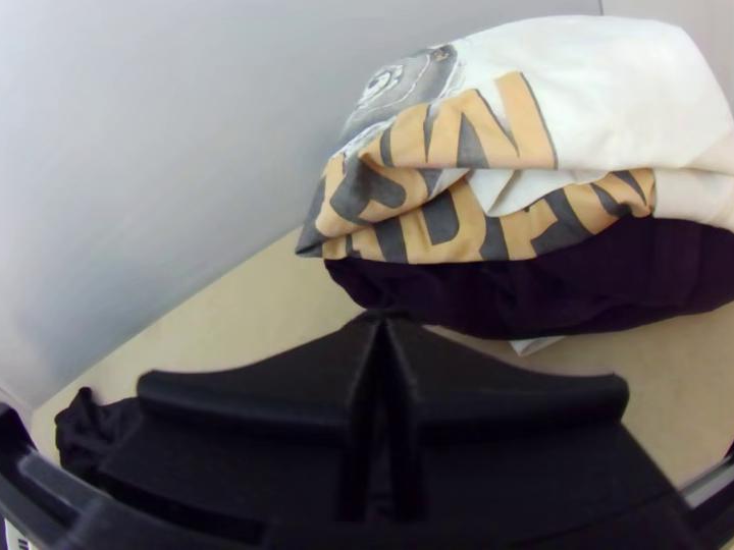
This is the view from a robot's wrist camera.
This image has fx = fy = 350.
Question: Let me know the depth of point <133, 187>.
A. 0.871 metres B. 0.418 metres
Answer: B

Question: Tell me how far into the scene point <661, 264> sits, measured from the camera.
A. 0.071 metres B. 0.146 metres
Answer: B

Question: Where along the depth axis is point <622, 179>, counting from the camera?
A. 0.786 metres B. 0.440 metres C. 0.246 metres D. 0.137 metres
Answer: D

